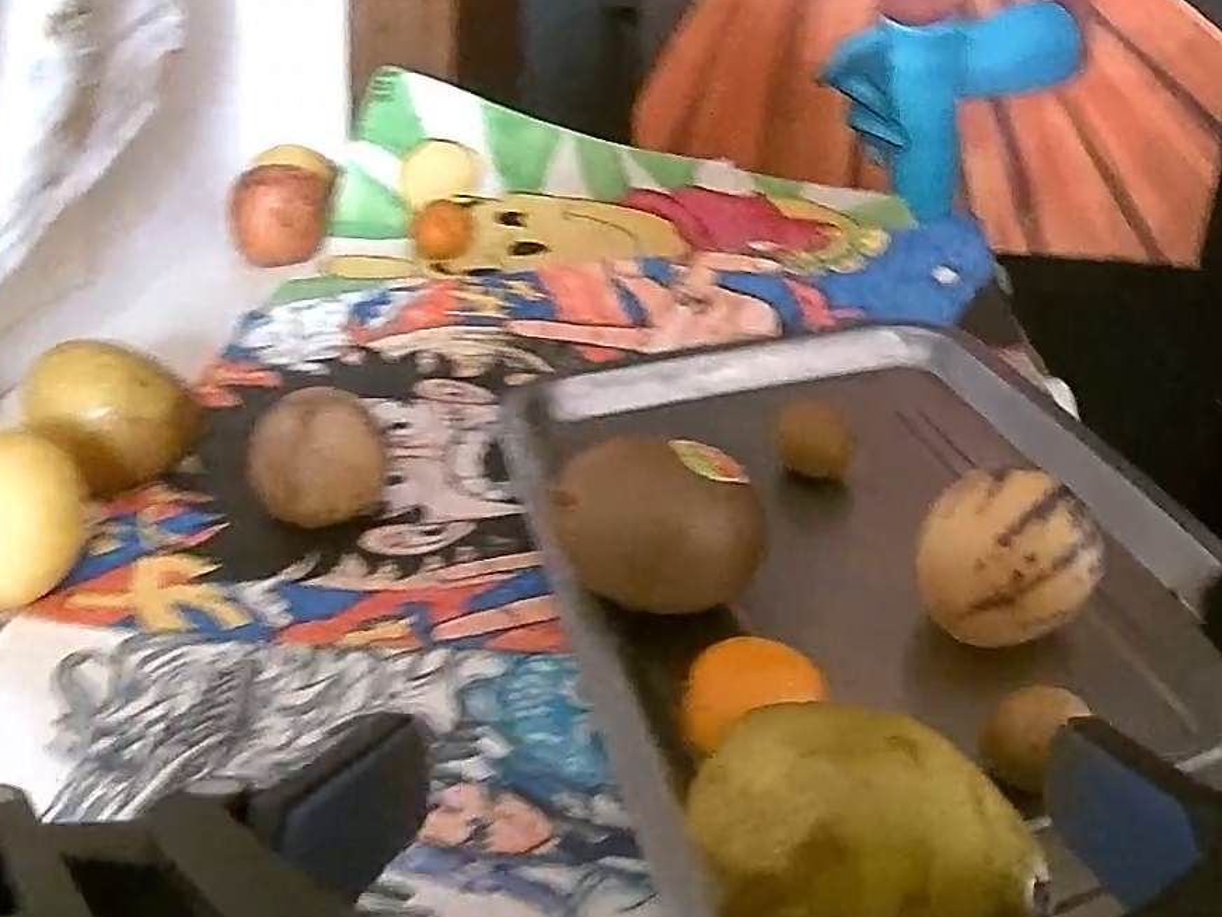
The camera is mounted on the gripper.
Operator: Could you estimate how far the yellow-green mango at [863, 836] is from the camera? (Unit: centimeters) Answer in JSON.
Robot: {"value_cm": 17.9}
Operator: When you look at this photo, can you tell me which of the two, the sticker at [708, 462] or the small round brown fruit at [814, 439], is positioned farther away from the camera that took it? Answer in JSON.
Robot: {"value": "small round brown fruit"}
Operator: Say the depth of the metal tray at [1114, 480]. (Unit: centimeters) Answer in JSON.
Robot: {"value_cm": 35.4}
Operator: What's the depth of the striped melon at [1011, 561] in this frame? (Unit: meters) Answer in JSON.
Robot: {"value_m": 0.272}
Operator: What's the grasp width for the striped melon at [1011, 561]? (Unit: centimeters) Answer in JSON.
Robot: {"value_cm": 5.4}
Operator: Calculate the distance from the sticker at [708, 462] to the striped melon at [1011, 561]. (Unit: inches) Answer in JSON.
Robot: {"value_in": 3.4}
